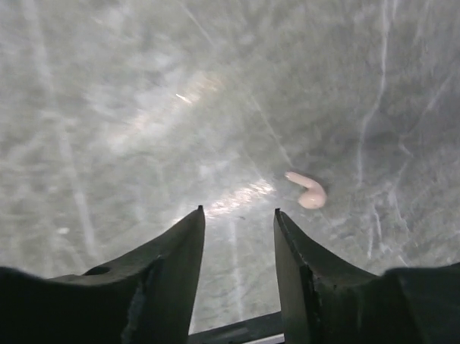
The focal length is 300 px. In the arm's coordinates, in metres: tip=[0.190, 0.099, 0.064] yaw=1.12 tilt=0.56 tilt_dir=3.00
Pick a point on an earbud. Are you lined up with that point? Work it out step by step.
Earbud: pixel (313, 198)
Spot straight below the gripper: (258, 175)
Error right in the picture: about 0.038 m
Error up in the picture: about -0.014 m
Picture right, in the arm's axes = (cos(yaw), sin(yaw)) = (cos(1.12), sin(1.12)) = (0.436, 0.900)
Picture up, in the arm's axes = (-sin(yaw), cos(yaw)) = (-0.900, 0.436)
Move = error right * picture right + error up * picture up = 0.038 * (0.436, 0.900) + (-0.014) * (-0.900, 0.436) = (0.029, 0.028) m
Target = tip + move = (0.190, 0.099) + (0.029, 0.028) = (0.219, 0.127) m
Length of the move = sqrt(0.029^2 + 0.028^2) = 0.040 m
Lined up (within 0.02 m)? 0.040 >= 0.02, so no
